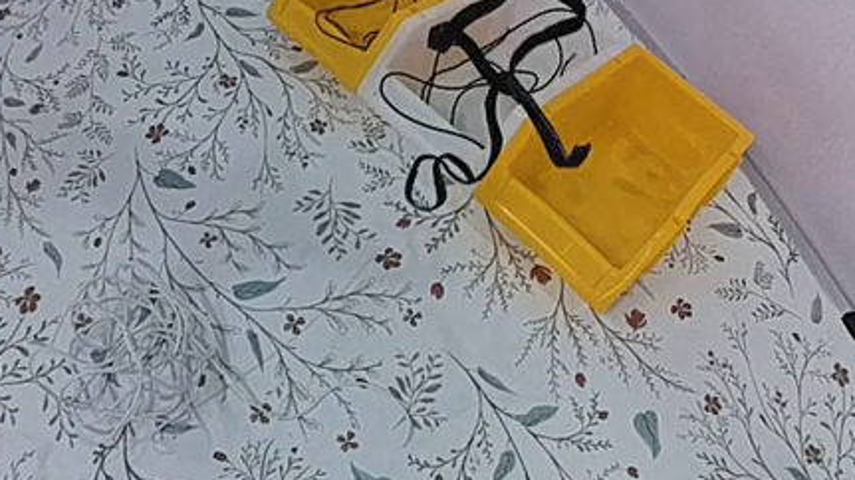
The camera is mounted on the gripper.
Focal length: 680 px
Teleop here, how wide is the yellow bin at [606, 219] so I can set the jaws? About 12.3 centimetres.
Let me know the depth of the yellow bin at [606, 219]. About 49.4 centimetres.
